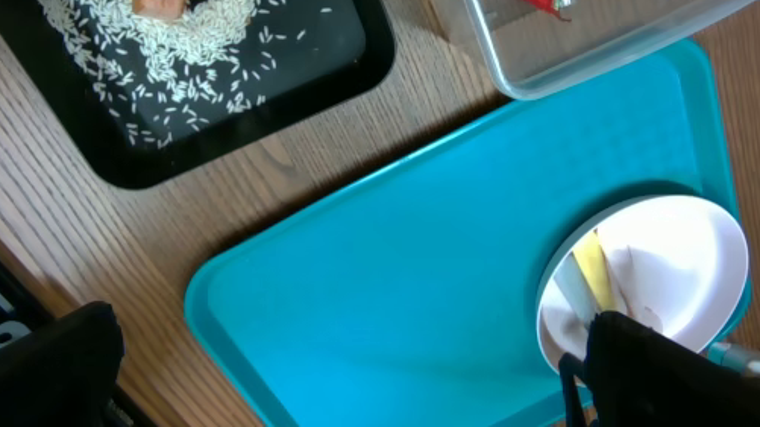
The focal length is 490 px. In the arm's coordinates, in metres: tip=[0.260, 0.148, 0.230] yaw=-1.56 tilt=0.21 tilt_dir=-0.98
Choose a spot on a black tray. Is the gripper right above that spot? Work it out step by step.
Black tray: at (314, 82)
Going straight down, the gripper lands at: (291, 85)
Offset right in the image ≈ 0.015 m
Offset up in the image ≈ 0.002 m
Image right, in the arm's axes = (cos(yaw), sin(yaw)) = (cos(-1.56), sin(-1.56)) = (0.011, -1.000)
Image up, in the arm's axes = (-sin(yaw), cos(yaw)) = (1.000, 0.011)
Move = offset right × image right + offset up × image up = 0.015 × (0.011, -1.000) + 0.002 × (1.000, 0.011) = (0.002, -0.015) m
Target = tip + move = (0.260, 0.148) + (0.002, -0.015) = (0.262, 0.133) m
Distance to move = √(0.002² + (-0.015)²) = 0.015 m
Lined up (within 0.02 m)? 0.015 < 0.02, so yes
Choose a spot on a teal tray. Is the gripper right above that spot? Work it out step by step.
Teal tray: at (361, 313)
Going straight down, the gripper lands at: (291, 85)
Offset right in the image ≈ 0.048 m
Offset up in the image ≈ -0.182 m
Image right, in the arm's axes = (cos(yaw), sin(yaw)) = (cos(-1.56), sin(-1.56)) = (0.011, -1.000)
Image up, in the arm's axes = (-sin(yaw), cos(yaw)) = (1.000, 0.011)
Move = offset right × image right + offset up × image up = 0.048 × (0.011, -1.000) + (-0.182) × (1.000, 0.011) = (-0.181, -0.050) m
Target = tip + move = (0.260, 0.148) + (-0.181, -0.050) = (0.079, 0.098) m
Distance to move = √((-0.181)² + (-0.050)²) = 0.188 m
Lined up (within 0.02 m)? 0.188 ≥ 0.02, so no
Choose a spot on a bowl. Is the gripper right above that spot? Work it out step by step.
Bowl: at (672, 237)
Going straight down, the gripper lands at: (291, 85)
Offset right in the image ≈ 0.304 m
Offset up in the image ≈ -0.132 m
Image right, in the arm's axes = (cos(yaw), sin(yaw)) = (cos(-1.56), sin(-1.56)) = (0.011, -1.000)
Image up, in the arm's axes = (-sin(yaw), cos(yaw)) = (1.000, 0.011)
Move = offset right × image right + offset up × image up = 0.304 × (0.011, -1.000) + (-0.132) × (1.000, 0.011) = (-0.129, -0.305) m
Target = tip + move = (0.260, 0.148) + (-0.129, -0.305) = (0.131, -0.157) m
Distance to move = √((-0.129)² + (-0.305)²) = 0.331 m
Lined up (within 0.02 m)? 0.331 ≥ 0.02, so no
